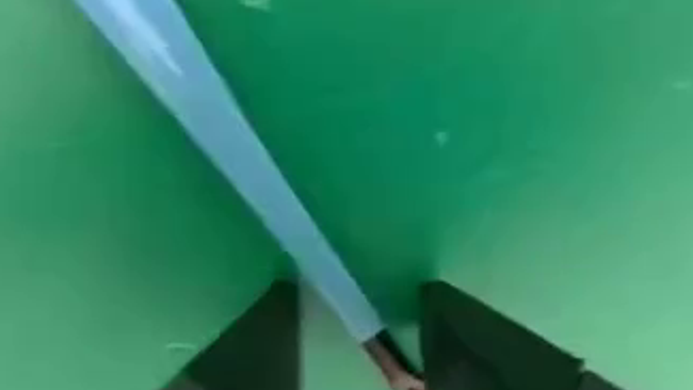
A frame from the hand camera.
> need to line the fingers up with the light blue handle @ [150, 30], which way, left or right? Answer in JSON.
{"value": "left"}
